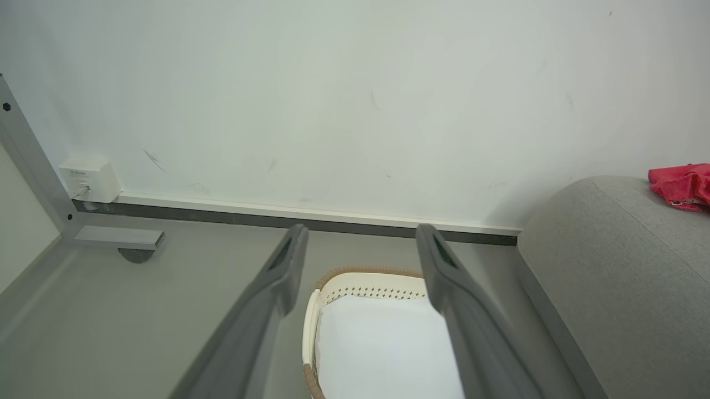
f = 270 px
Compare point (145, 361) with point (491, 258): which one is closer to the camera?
point (145, 361)

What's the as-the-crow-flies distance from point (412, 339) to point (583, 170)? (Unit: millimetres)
636 mm

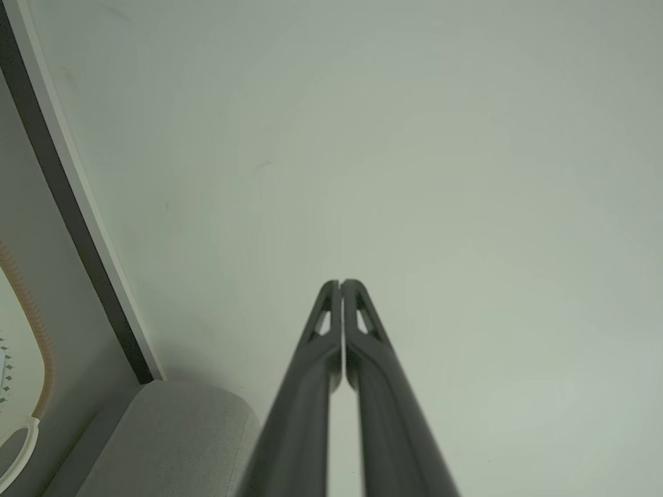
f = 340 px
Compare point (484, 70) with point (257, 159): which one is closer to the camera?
point (484, 70)

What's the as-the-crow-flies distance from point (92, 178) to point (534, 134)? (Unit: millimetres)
721 mm

